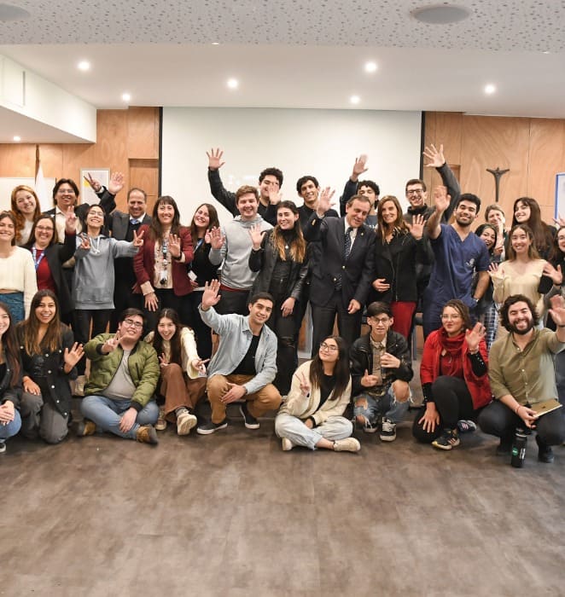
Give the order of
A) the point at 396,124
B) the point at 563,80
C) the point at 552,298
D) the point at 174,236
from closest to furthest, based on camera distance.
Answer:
the point at 552,298 → the point at 174,236 → the point at 563,80 → the point at 396,124

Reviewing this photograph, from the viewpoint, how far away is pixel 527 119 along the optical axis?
9023 mm

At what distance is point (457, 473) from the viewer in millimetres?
3590

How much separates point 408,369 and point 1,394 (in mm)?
2472

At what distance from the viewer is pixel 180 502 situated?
3.11 meters

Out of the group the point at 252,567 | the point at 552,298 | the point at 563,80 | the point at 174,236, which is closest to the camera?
the point at 252,567

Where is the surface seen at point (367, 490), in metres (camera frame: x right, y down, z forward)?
(0.43, 0.97, 3.30)

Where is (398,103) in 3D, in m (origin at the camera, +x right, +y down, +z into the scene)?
(1.46, -2.46, 8.33)

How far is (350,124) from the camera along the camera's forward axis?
888cm

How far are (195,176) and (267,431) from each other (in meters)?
5.52

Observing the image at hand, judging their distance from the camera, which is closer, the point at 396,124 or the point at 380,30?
the point at 380,30

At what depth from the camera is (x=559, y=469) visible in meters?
3.69

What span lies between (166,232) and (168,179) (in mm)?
4482

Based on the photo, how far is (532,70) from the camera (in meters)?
6.62

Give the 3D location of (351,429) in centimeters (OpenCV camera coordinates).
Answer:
(42, 79, 399)

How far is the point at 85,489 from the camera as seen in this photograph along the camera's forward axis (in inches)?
127

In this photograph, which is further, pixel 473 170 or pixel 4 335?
pixel 473 170

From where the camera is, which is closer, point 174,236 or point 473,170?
point 174,236

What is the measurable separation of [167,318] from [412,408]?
1862 millimetres

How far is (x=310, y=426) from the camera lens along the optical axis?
3.98 m

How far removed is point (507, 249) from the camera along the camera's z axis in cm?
444

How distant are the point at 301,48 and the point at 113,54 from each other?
1.82m

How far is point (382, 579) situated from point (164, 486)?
1.30 meters
